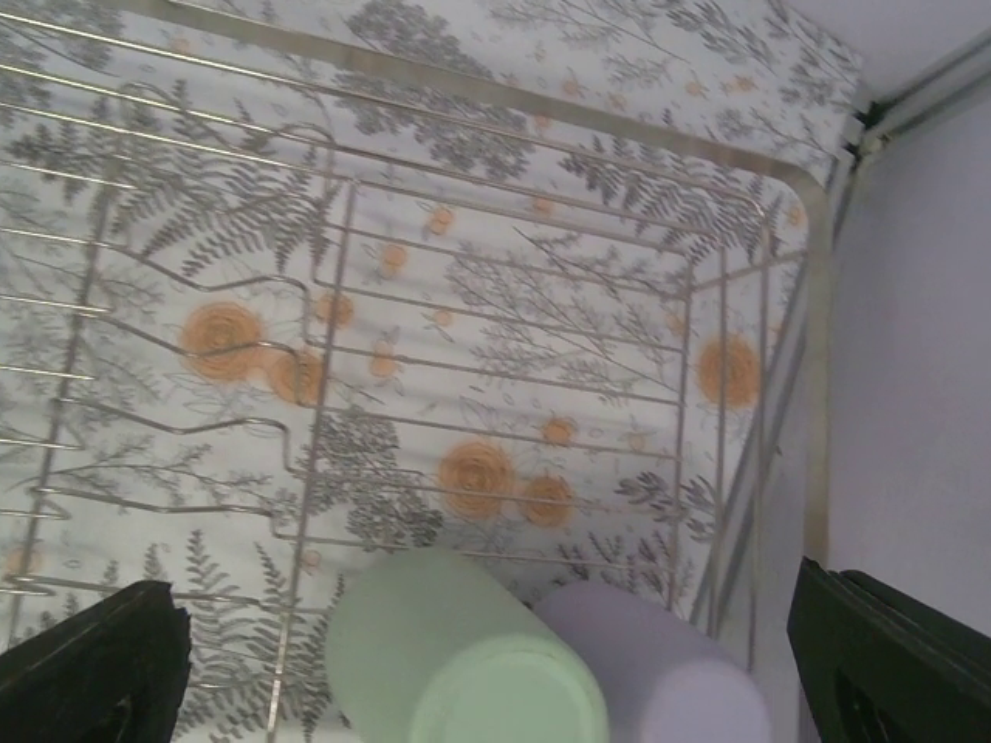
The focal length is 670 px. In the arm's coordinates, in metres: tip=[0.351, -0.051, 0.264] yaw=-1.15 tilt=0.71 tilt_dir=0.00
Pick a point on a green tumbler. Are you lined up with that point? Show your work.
Green tumbler: pixel (459, 658)
Spot straight below the gripper: (344, 536)
Gap right in the picture ~ 0.020 m
Gap up in the picture ~ -0.027 m
Picture right, in the arm's axes = (cos(yaw), sin(yaw)) = (cos(-1.15), sin(-1.15)) = (0.408, -0.913)
Picture up, in the arm's axes = (-sin(yaw), cos(yaw)) = (0.913, 0.408)
Move = gap right * picture right + gap up * picture up = 0.020 * (0.408, -0.913) + (-0.027) * (0.913, 0.408) = (-0.016, -0.029) m
Goal = tip + move = (0.351, -0.051) + (-0.016, -0.029) = (0.335, -0.080) m
Distance to move = sqrt((-0.016)**2 + (-0.029)**2) = 0.033 m
Lined up (within 0.02 m)? 0.033 >= 0.02, so no
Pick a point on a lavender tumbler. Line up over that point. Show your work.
Lavender tumbler: pixel (660, 672)
Spot straight below the gripper: (344, 536)
Gap right in the picture ~ 0.099 m
Gap up in the picture ~ -0.043 m
Picture right, in the arm's axes = (cos(yaw), sin(yaw)) = (cos(-1.15), sin(-1.15)) = (0.408, -0.913)
Picture up, in the arm's axes = (-sin(yaw), cos(yaw)) = (0.913, 0.408)
Move = gap right * picture right + gap up * picture up = 0.099 * (0.408, -0.913) + (-0.043) * (0.913, 0.408) = (0.001, -0.108) m
Goal = tip + move = (0.351, -0.051) + (0.001, -0.108) = (0.352, -0.159) m
Distance to move = sqrt(0.001**2 + (-0.108)**2) = 0.108 m
Already lined up (within 0.02 m)? 0.108 >= 0.02, so no
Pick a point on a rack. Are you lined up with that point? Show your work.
Rack: pixel (327, 293)
Spot straight below the gripper: (344, 536)
Gap right in the picture ~ -0.013 m
Gap up in the picture ~ 0.124 m
Picture right, in the arm's axes = (cos(yaw), sin(yaw)) = (cos(-1.15), sin(-1.15)) = (0.408, -0.913)
Picture up, in the arm's axes = (-sin(yaw), cos(yaw)) = (0.913, 0.408)
Move = gap right * picture right + gap up * picture up = -0.013 * (0.408, -0.913) + 0.124 * (0.913, 0.408) = (0.108, 0.062) m
Goal = tip + move = (0.351, -0.051) + (0.108, 0.062) = (0.459, 0.011) m
Distance to move = sqrt(0.108**2 + 0.062**2) = 0.125 m
Lined up (within 0.02 m)? 0.125 >= 0.02, so no
